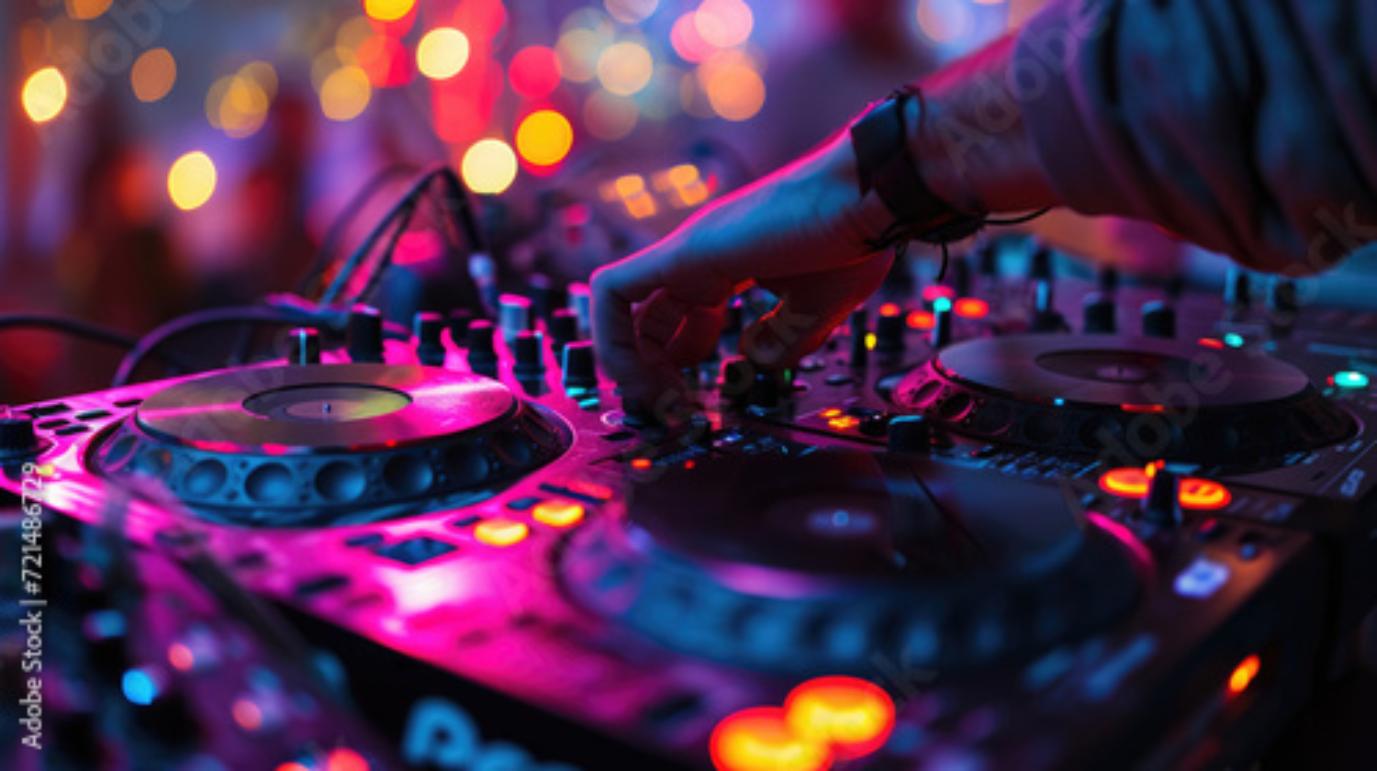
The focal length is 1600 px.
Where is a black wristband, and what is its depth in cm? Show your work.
Location: (901, 177)
Edges: (868, 111), (937, 240)
Span in the image = √((937 - 868)² + (240 - 111)²) = 146 px
Actual span ≈ 5.8 cm
Distance = focal length · actual span / span in the image = 1600 · 5.8 / 146 = 63.6 cm
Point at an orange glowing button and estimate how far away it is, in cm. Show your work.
Location: (841, 714)
Edges: (786, 703), (893, 725)
Span in the image = √((893 - 786)² + (725 - 703)²) = 109 px
Actual span ≈ 3.0 cm
Distance = focal length · actual span / span in the image = 1600 · 3.0 / 109 = 44.0 cm
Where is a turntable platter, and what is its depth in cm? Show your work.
Location: (852, 563)
Edges: (565, 552), (1133, 574)
Span in the image = √((1133 - 565)² + (574 - 552)²) = 568 px
Actual span ≈ 17.6 cm
Distance = focal length · actual span / span in the image = 1600 · 17.6 / 568 = 49.6 cm
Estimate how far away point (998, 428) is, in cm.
69.6
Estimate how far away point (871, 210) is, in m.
0.648
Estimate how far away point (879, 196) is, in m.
0.643
